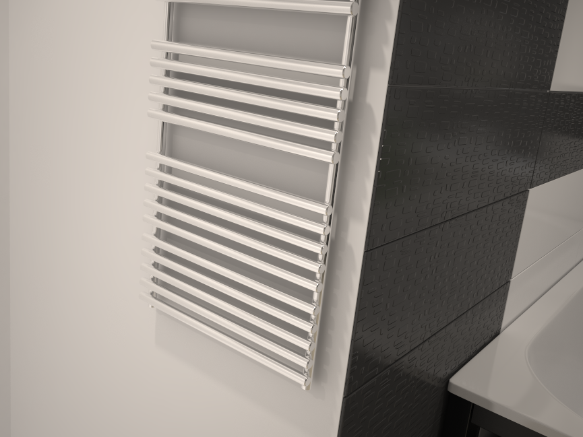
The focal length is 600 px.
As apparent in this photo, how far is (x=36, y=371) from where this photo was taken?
181 cm

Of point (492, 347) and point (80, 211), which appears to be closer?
point (80, 211)

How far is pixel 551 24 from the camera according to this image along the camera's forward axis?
4.87 feet

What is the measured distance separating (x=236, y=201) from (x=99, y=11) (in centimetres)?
61

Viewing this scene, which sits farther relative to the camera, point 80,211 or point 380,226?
point 80,211

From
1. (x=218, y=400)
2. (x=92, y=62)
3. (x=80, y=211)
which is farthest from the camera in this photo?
(x=80, y=211)

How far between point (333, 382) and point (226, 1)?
0.71 metres

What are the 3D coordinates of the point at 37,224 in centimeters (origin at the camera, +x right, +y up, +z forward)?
(-70, -2, 168)

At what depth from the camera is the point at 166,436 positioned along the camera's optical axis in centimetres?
145

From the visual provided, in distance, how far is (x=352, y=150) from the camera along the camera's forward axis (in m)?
1.00

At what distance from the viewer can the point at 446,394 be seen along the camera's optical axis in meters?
1.55

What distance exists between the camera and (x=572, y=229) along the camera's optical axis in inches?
90.6

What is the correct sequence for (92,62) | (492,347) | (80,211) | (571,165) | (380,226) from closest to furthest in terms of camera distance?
(380,226) → (92,62) → (80,211) → (492,347) → (571,165)

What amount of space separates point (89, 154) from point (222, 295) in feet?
1.71

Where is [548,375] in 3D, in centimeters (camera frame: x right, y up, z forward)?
(87, -53, 202)

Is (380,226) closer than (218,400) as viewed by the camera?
Yes

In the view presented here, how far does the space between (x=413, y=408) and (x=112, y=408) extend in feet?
2.52

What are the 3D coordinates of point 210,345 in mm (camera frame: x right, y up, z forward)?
(-173, -272, 1301)

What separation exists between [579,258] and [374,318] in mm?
1838

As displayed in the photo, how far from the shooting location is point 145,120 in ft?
4.33

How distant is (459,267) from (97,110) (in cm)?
94

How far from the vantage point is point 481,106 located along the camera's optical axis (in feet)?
4.11

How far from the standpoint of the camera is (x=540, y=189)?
1784 millimetres
